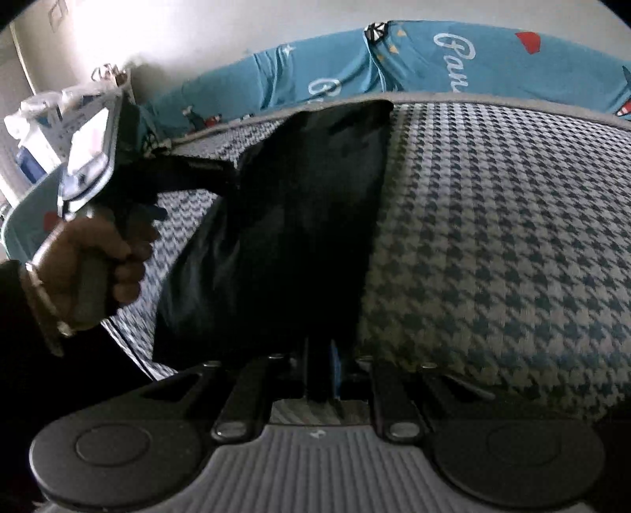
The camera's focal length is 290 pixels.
What's the distance from my viewpoint to the spot at 499,255?
(A) 301 millimeters (B) 142 millimeters (C) 97 millimeters (D) 206 millimeters
Answer:
(D) 206 millimeters
What's the distance from my viewpoint to the spot at 546,156?
(A) 284 millimeters (B) 572 millimeters
Answer:
(A) 284 millimeters
What's the distance from my viewpoint to the spot at 540,119?
(A) 348 millimeters (B) 197 millimeters
Answer:
(A) 348 millimeters
What's the distance from my viewpoint to the spot at 451,151?
(A) 153 millimeters (B) 732 millimeters (C) 334 millimeters
Answer:
(C) 334 millimeters
What's the distance from my viewpoint to the spot at 201,263?
(A) 285 millimeters (B) 143 millimeters
Answer:
(A) 285 millimeters
What's the distance from my viewpoint to the spot at 182,234?
(A) 362 millimeters (B) 748 millimeters
Answer:
(A) 362 millimeters
How far from the camera would you say the spot at 421,103 is?
(A) 166 millimeters (B) 281 millimeters (C) 474 millimeters
Answer:
(C) 474 millimeters
